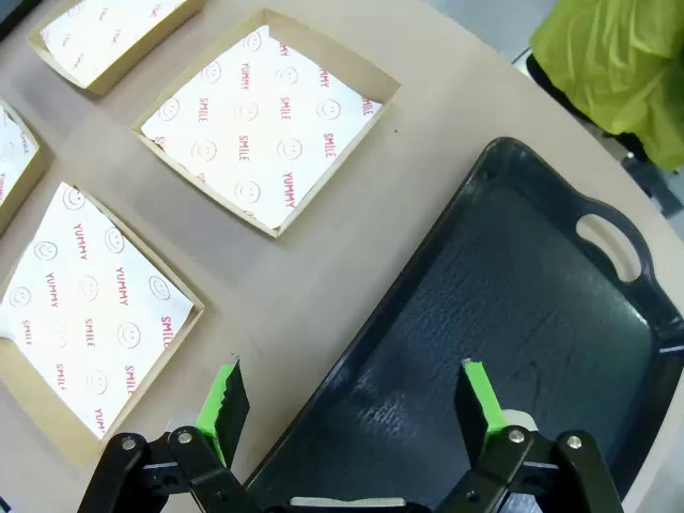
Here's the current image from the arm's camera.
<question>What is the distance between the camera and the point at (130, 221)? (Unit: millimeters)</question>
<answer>244</answer>
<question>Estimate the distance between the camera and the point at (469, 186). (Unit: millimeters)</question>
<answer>254</answer>
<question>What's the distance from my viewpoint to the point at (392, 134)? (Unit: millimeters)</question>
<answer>280</answer>
